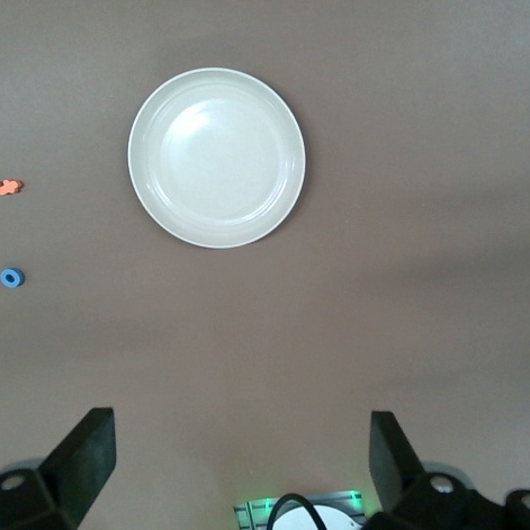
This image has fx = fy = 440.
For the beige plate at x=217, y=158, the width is 20.0 centimeters.
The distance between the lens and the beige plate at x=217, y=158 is 50.4 centimeters.
